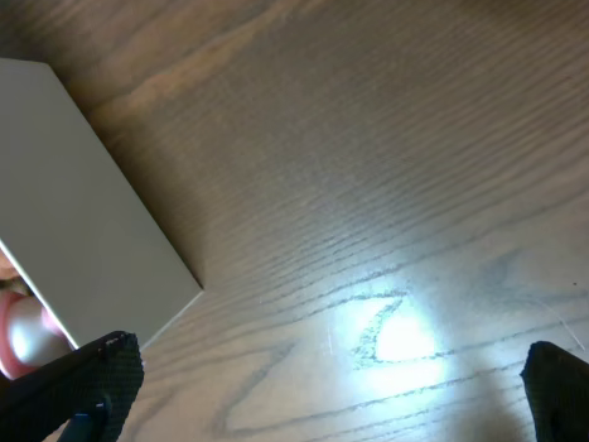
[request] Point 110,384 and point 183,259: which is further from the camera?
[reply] point 183,259
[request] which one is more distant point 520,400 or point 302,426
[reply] point 302,426
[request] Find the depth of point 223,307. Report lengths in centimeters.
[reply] about 30 cm
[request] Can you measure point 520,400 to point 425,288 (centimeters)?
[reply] about 10 cm
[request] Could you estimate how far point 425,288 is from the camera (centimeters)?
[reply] about 26 cm
